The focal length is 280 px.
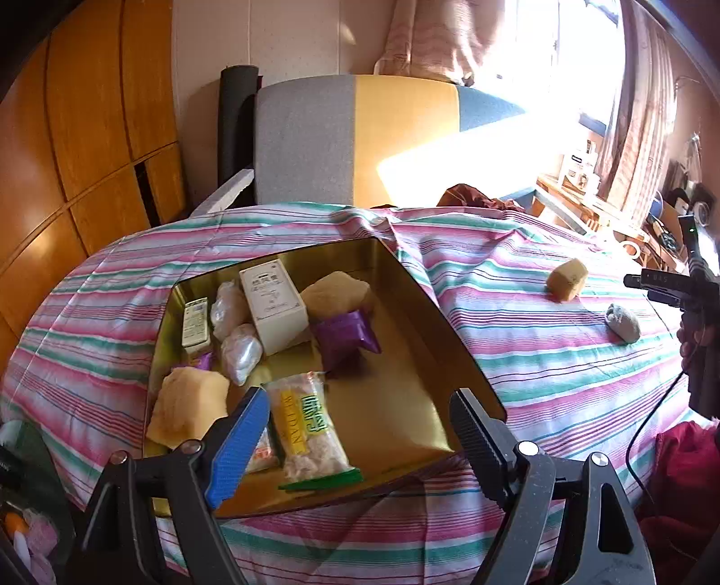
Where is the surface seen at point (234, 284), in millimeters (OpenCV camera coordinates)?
(-147, -36, 304)

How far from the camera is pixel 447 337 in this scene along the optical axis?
24.6 centimetres

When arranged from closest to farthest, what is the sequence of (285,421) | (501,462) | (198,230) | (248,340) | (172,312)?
1. (501,462)
2. (285,421)
3. (248,340)
4. (172,312)
5. (198,230)

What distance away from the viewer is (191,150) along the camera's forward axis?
1.014 m

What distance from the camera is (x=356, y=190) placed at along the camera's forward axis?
0.945m

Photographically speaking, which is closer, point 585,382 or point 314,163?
point 585,382

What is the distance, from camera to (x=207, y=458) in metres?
0.065

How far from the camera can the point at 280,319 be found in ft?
0.832

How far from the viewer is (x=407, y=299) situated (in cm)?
31.4

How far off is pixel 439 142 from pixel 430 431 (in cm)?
97.7

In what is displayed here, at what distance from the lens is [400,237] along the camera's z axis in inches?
18.02

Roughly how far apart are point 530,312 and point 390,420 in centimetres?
26.0

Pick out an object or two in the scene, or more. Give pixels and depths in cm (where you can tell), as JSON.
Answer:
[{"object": "snack bag", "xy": [308, 428], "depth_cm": 19.2}, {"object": "yellow sponge", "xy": [567, 279], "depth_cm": 34.4}, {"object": "purple packet", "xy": [344, 335], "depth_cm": 26.0}, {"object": "small grey-white plush ball", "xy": [623, 323]}, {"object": "gold tin box", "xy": [419, 306], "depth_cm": 28.9}, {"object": "wooden wardrobe", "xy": [68, 135]}]

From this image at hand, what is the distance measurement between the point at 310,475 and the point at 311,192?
0.971 metres

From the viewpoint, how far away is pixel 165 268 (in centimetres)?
40.2

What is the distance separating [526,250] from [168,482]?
59.4cm

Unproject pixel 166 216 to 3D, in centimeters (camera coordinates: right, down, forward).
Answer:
(-84.9, -43.6, 95.5)

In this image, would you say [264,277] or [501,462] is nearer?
[501,462]
